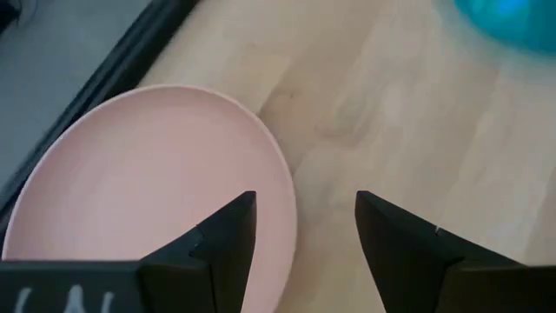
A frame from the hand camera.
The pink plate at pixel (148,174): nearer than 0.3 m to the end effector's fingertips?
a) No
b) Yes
b)
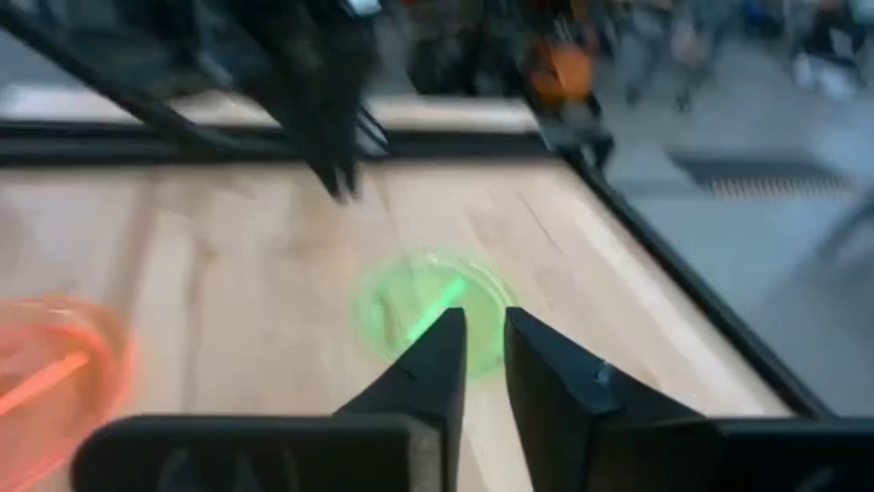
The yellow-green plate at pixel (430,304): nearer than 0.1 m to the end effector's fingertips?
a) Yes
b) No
b)
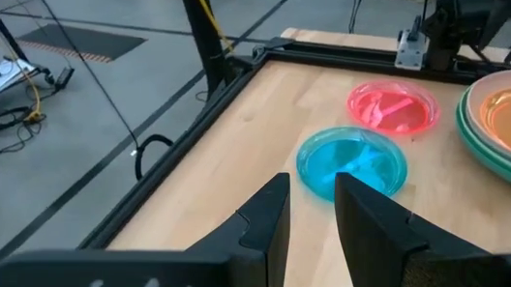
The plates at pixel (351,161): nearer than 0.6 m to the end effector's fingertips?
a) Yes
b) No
a)
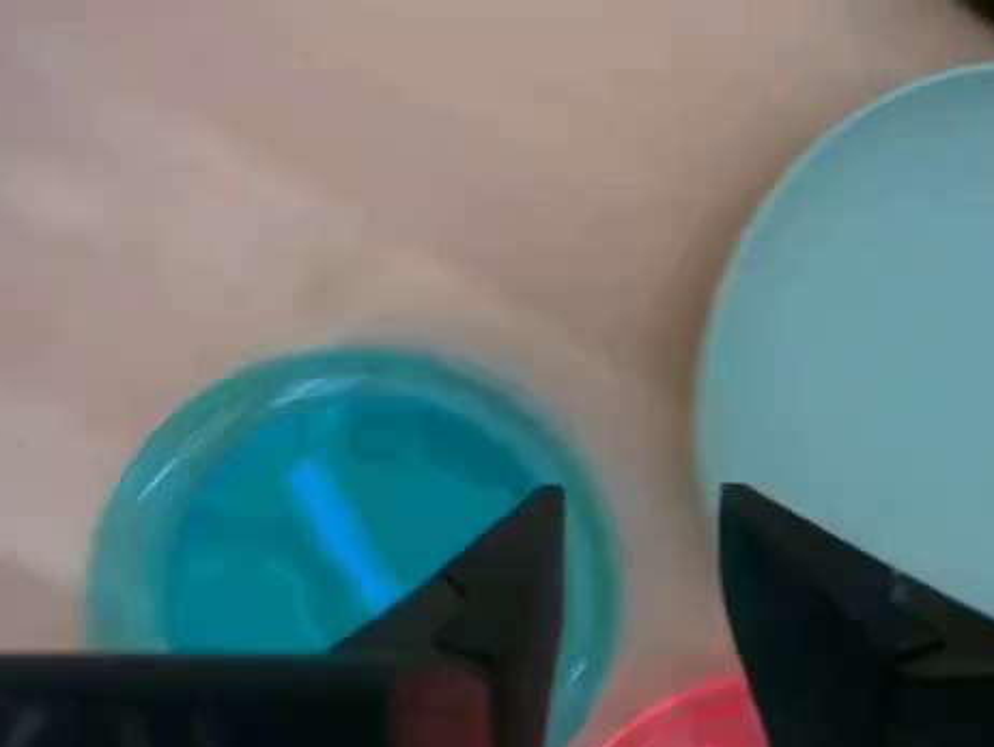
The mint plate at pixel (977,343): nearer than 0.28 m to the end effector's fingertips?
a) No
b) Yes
b)
